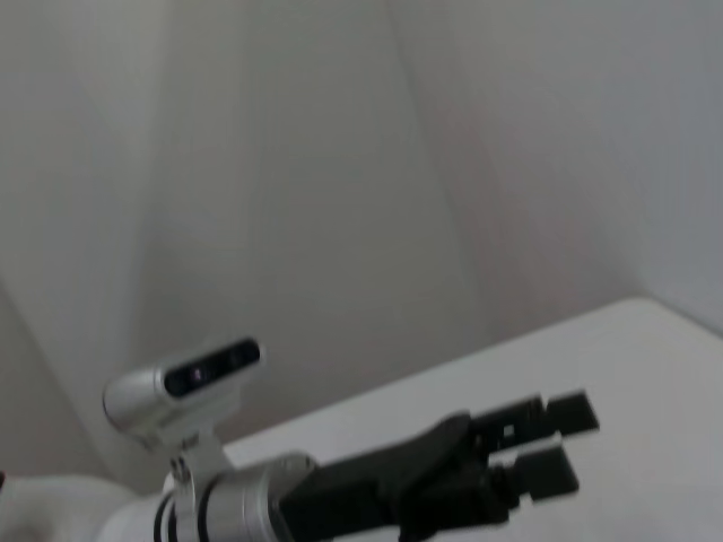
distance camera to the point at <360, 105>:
103.2 centimetres
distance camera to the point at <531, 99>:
79.1 centimetres
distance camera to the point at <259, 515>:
34.1 centimetres
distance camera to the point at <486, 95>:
87.5 centimetres
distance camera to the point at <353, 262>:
109.5 centimetres
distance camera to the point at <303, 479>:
35.3 centimetres
